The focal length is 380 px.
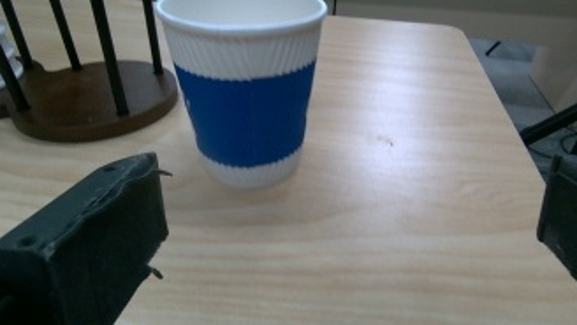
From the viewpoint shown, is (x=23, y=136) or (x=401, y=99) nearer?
(x=23, y=136)

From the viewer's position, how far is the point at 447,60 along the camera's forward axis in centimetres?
36.6

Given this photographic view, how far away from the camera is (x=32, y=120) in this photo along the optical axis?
0.247 meters

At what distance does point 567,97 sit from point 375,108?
67.67 inches

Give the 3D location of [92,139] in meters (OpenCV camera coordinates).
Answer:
(-0.121, -0.015, 0.247)

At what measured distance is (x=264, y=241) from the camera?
18.2 centimetres

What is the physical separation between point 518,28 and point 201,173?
5.133ft

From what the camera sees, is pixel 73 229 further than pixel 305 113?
No

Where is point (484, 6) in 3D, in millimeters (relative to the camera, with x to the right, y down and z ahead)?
(738, -589, 1350)

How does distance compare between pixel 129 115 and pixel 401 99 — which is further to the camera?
pixel 401 99

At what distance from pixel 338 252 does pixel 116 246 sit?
119mm

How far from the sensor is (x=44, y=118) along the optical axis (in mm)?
248

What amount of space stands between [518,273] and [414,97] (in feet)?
0.556

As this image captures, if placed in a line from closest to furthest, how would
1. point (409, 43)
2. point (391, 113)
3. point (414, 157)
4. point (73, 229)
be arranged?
point (73, 229)
point (414, 157)
point (391, 113)
point (409, 43)

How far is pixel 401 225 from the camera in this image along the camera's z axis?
7.45 inches

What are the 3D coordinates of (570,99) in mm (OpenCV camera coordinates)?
(1204, -268, 1516)

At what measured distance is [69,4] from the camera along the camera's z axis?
50.4cm

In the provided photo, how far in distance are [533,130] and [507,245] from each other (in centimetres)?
126.0

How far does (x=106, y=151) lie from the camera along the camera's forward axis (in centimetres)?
23.9

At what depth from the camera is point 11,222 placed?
19.3cm

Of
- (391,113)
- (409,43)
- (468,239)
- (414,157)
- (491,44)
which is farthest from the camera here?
(491,44)

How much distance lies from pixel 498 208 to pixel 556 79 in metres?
1.867

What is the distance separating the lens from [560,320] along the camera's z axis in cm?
14.7
